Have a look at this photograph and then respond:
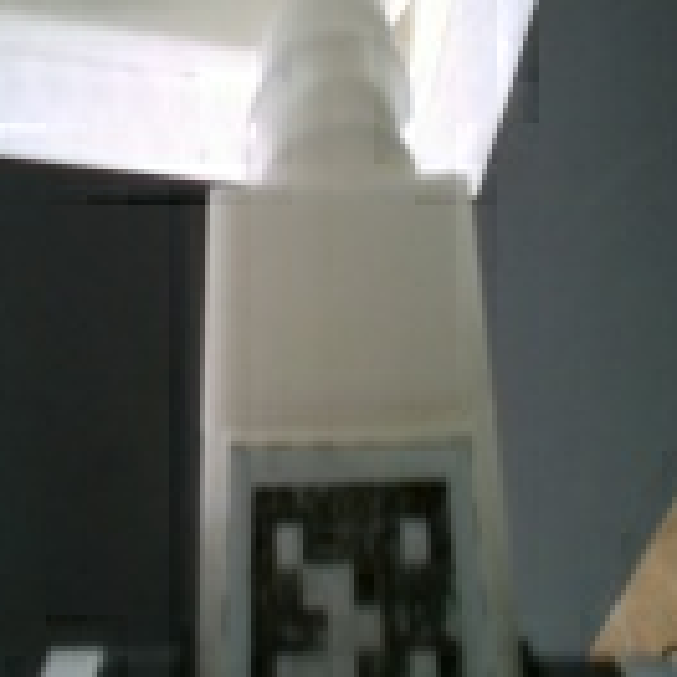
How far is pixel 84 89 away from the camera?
0.192 m

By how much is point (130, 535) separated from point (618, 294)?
202 millimetres

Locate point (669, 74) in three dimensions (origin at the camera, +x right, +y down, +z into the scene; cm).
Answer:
(10.2, -4.6, 25.4)

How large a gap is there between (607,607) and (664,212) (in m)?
0.168

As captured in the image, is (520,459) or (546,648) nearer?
(520,459)

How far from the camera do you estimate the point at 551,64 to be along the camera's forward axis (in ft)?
0.808

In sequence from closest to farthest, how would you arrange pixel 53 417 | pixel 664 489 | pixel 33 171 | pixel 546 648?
pixel 33 171 → pixel 53 417 → pixel 664 489 → pixel 546 648

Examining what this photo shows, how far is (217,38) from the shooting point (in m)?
0.191

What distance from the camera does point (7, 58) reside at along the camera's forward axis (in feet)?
0.608

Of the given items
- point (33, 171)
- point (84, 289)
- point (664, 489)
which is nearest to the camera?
point (33, 171)

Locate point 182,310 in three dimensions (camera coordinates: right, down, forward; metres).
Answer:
(-0.054, -0.005, 0.278)

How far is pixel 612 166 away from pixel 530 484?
10.9cm

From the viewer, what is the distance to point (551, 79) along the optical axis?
0.250 m

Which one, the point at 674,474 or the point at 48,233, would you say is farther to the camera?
the point at 674,474

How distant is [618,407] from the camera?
336 mm

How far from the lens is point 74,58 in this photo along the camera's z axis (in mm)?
188

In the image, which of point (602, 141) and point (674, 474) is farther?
point (674, 474)

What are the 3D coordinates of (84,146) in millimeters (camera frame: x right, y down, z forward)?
(-64, -27, 200)

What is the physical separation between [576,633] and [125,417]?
248mm

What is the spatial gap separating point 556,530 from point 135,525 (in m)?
0.188

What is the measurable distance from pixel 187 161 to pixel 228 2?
27 millimetres

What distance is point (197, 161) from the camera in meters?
0.207

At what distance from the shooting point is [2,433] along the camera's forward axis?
299 mm
